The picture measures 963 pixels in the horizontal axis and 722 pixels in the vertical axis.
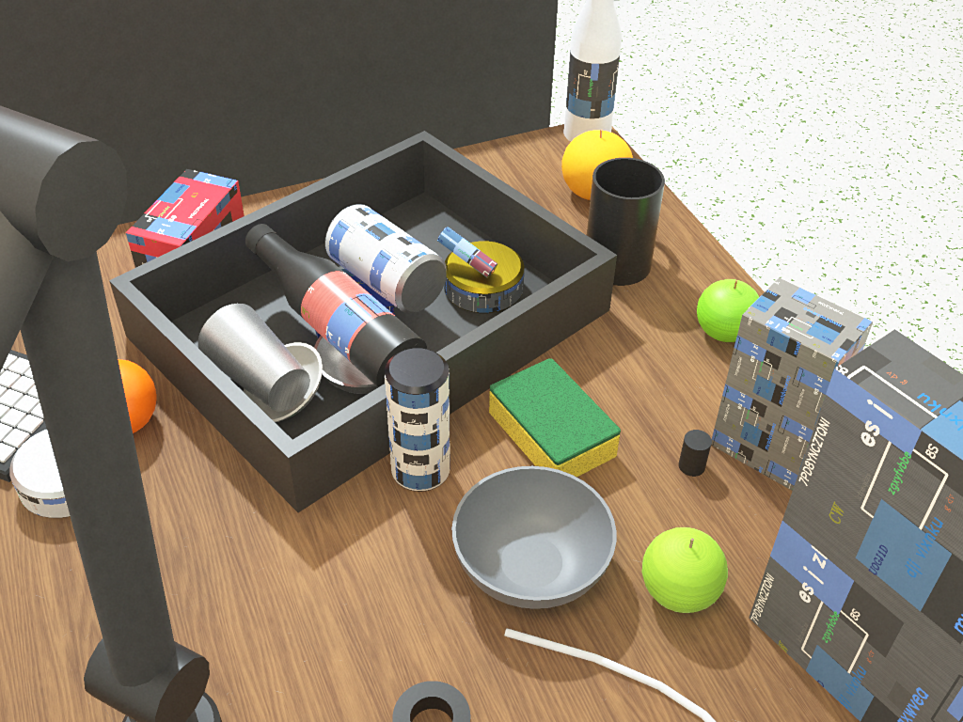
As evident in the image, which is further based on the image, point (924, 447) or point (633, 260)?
point (633, 260)

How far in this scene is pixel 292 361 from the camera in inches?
38.75

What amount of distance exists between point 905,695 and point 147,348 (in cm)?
73.9

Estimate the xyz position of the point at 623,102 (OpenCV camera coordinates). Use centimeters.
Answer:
(37.5, -68.6, 287.0)

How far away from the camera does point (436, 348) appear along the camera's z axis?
3.592 ft

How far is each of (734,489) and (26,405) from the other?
2.156 feet

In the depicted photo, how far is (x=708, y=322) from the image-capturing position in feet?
3.557

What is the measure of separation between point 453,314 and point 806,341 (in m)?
0.390

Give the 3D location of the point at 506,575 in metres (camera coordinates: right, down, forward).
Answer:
(0.021, 0.179, 0.902)

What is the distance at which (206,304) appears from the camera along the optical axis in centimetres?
113.7

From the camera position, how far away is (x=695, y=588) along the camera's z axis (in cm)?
84.3

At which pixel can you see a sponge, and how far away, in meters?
(554, 419), 0.982 meters

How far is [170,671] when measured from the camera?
2.274 ft

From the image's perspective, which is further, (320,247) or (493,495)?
(320,247)

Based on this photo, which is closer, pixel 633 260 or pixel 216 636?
pixel 216 636

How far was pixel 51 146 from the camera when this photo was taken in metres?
0.454

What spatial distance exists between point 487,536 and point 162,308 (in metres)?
0.425

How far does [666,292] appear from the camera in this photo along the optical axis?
45.86 inches

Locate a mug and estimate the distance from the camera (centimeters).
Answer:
[626, 215], 110.6 centimeters
